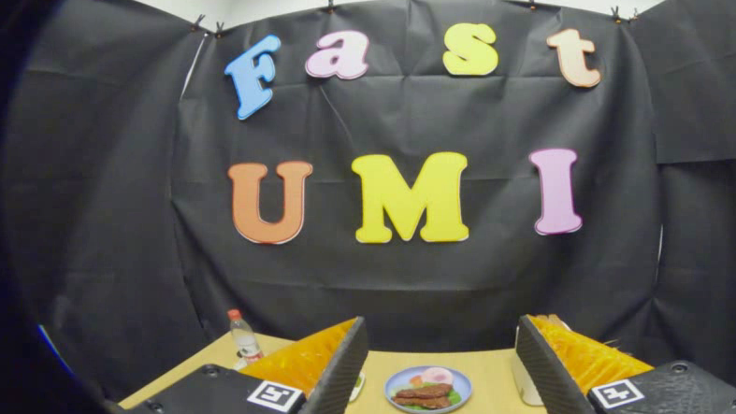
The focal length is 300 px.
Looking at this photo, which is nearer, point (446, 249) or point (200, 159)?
point (446, 249)

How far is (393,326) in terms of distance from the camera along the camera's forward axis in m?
0.89

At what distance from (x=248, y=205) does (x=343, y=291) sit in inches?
17.91

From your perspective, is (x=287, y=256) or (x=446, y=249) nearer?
(x=446, y=249)

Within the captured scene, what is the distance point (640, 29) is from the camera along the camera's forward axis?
59.7cm

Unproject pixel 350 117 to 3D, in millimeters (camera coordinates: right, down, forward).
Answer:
(-68, -327, 936)

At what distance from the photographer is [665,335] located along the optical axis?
0.57 meters

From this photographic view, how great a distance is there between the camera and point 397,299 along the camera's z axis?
2.928 feet

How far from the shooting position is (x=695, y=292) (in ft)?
1.55

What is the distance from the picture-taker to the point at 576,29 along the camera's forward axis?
0.76 metres

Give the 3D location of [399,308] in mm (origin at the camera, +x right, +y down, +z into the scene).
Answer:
(83, 364, 891)

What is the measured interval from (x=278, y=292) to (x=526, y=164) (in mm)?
959

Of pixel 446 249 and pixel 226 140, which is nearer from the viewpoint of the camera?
pixel 446 249

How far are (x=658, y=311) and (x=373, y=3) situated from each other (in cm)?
173.7

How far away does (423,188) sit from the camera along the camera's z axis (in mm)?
912

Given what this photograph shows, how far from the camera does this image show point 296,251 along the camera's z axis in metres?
0.96

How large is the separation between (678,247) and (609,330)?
442mm

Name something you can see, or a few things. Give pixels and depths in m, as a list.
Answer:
- red cap [235,315]: 0.631 m
